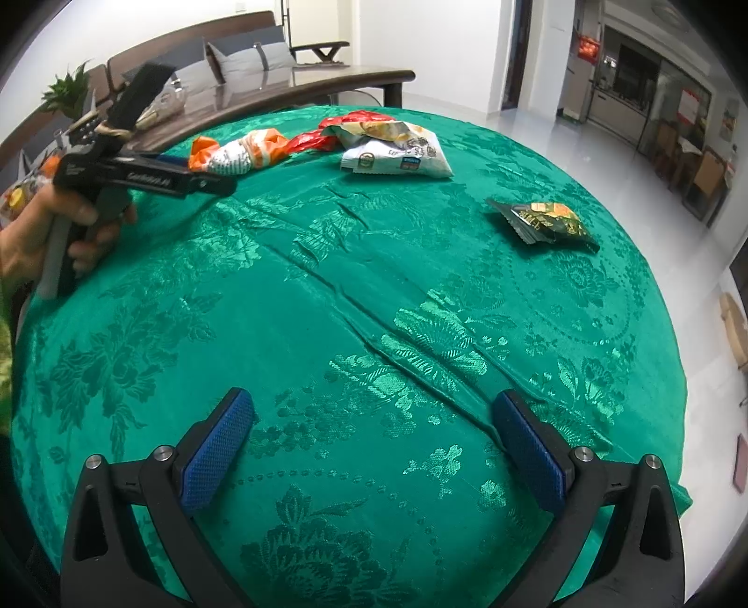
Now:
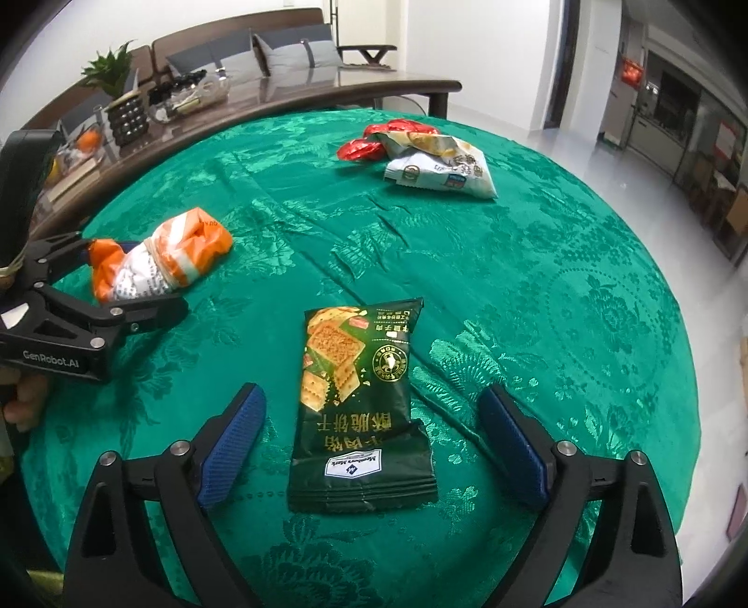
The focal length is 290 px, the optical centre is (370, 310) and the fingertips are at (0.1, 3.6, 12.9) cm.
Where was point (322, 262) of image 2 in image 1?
[286, 251]
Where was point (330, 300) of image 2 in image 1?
[297, 284]
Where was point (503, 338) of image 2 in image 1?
[469, 302]
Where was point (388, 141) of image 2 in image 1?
[342, 132]
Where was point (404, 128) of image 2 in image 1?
[358, 119]
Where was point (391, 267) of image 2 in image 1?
[353, 249]
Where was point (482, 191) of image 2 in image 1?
[437, 171]
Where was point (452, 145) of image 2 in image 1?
[404, 130]
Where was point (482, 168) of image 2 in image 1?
[435, 149]
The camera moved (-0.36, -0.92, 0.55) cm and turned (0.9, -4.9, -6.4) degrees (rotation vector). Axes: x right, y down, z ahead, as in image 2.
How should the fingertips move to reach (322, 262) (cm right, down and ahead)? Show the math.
Same point in image 1: (286, 251)
Lens distortion: too large to triangulate
Estimated depth ≈ 16.6 cm
Right of the camera = (x - centre x) · depth / focal length = (322 - 370) · 16.6 / 290 = -2.7 cm
Down from the camera = (y - centre y) · depth / focal length = (262 - 310) · 16.6 / 290 = -2.7 cm
Offset = (right, down, depth) - fingertips = (-2.7, -2.7, 16.6) - (0.1, 3.6, 12.9) = (-2.8, -6.3, 3.7) cm
Between the fingers? no
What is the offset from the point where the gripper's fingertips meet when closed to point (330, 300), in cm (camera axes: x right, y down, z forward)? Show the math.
Same point in image 1: (297, 284)
Lens distortion: small
Corrected for the turn = (297, 284) rotated by (-0.9, 4.9, 6.4) degrees = (326, 283)
Parallax in y = 283 - 300 = -17 px
Pixels from centre = 283 - 310 = -27 px
Depth = (focal length · move down - pixels from centre · move ahead) / parallax = (290 · (-0.92) - (-27) · 0.55) / (-17) = (-266.8 - (-14.85)) / (-17) = -251.95 / (-17) = 14.8 cm
Right of the camera = (x - centre x) · depth / focal length = (330 - 370) · 14.8 / 290 = -2.0 cm
Down from the camera = (y - centre y) · depth / focal length = (300 - 310) · 14.8 / 290 = -0.5 cm
Offset = (right, down, depth) - fingertips = (-2.0, -0.5, 14.8) - (0.1, 3.6, 12.9) = (-2.1, -4.1, 1.9) cm
Between the fingers? no
